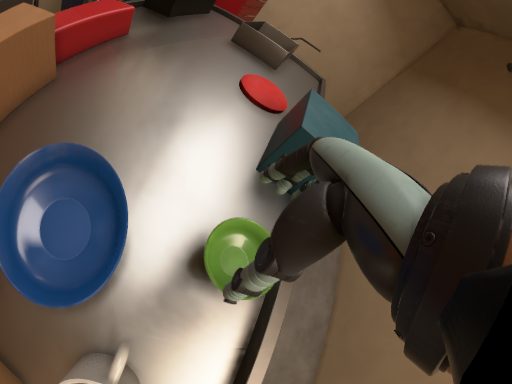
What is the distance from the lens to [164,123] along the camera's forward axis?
302mm

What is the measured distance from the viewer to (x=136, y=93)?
0.962 ft

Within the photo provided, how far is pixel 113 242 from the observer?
176mm

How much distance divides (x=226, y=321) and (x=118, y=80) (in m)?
0.454

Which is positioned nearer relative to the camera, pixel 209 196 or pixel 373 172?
pixel 373 172

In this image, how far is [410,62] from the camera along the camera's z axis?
2.057 meters

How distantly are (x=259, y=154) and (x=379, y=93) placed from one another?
132.53 inches

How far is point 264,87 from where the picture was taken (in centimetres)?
48.0

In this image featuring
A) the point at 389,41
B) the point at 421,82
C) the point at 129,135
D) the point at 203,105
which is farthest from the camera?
the point at 389,41

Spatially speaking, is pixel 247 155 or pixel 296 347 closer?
pixel 247 155

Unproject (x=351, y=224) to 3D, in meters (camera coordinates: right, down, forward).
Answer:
(0.032, 0.011, 0.061)

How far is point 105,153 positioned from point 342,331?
165.8 centimetres

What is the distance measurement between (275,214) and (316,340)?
1.414 metres

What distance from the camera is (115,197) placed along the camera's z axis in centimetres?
18.6

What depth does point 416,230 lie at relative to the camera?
0.130 ft

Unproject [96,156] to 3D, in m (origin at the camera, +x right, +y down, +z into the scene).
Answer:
(-0.182, -0.040, 0.174)

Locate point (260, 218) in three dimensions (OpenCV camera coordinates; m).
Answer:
(0.007, 0.044, 0.326)

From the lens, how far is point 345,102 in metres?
3.094

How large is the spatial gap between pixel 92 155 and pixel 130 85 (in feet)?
0.683

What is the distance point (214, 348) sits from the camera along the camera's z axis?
197 mm

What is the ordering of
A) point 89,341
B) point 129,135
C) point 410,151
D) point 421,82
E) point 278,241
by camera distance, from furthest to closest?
point 421,82
point 410,151
point 129,135
point 89,341
point 278,241

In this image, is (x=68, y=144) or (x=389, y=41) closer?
(x=68, y=144)

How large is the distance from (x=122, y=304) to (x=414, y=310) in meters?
0.255
